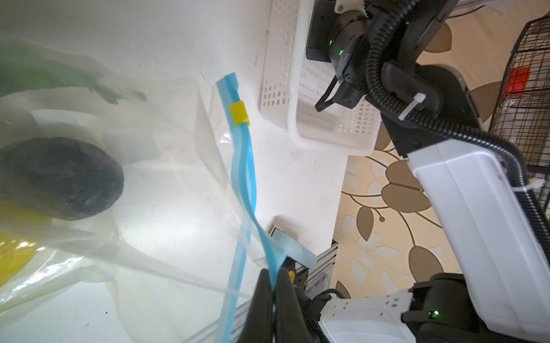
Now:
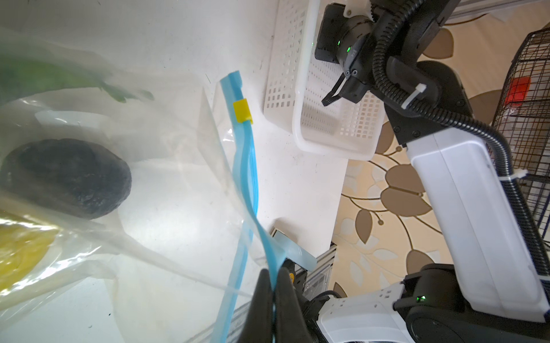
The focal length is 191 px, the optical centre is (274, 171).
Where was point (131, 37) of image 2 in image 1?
[123, 33]
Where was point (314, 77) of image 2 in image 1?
[310, 74]
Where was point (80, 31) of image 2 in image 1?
[71, 27]
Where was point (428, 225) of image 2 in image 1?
[430, 221]
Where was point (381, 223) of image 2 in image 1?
[382, 220]
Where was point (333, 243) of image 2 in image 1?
[334, 242]
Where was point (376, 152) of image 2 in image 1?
[376, 148]
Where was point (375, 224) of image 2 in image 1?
[376, 221]
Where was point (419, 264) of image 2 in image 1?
[421, 260]
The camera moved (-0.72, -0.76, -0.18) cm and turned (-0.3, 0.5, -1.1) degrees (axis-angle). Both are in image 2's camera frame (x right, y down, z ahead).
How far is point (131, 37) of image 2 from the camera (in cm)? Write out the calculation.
In image 1: (123, 33)
Lens distortion: small, but non-square pixels can throw off triangulation
Estimated depth: about 18.6 cm
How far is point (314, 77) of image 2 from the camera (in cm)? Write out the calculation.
In image 1: (310, 74)
Lens distortion: small, but non-square pixels can throw off triangulation
Estimated depth: about 40.7 cm
